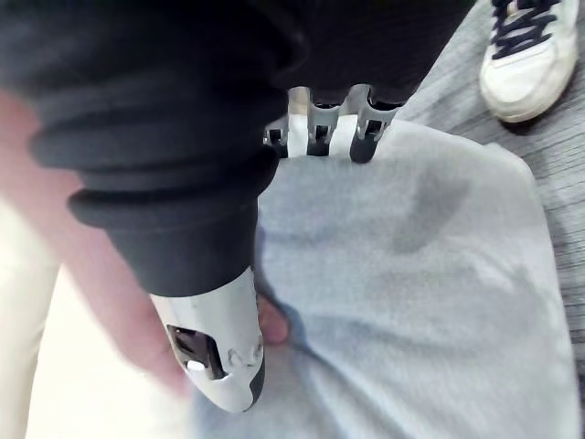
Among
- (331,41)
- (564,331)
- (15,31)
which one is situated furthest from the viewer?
(564,331)

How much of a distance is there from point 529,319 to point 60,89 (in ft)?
0.754

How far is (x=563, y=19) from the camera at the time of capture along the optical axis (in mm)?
332

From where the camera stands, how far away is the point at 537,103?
1.113ft

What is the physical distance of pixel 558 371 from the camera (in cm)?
15.2

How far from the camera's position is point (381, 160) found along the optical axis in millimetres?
196

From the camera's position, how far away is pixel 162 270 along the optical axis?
0.063 m

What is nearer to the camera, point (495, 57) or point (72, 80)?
point (72, 80)

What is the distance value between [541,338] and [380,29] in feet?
0.654

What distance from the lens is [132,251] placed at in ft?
0.200

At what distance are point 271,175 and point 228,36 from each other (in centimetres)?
2.9

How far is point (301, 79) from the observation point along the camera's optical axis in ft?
0.241

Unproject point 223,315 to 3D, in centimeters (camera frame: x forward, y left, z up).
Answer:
(7.1, 1.6, -2.2)

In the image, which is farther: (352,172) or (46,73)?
(352,172)

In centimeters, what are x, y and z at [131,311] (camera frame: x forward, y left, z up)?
(15.7, 8.7, -4.6)

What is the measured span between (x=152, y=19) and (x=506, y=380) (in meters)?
0.202

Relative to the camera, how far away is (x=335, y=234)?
0.175 metres

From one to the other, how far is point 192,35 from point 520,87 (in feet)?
1.524

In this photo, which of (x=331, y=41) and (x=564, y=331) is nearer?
(x=331, y=41)

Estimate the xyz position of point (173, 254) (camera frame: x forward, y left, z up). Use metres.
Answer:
(0.060, 0.024, -0.005)

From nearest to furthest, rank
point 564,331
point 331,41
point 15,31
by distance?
point 15,31
point 331,41
point 564,331

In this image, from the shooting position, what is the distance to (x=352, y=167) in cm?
19.3
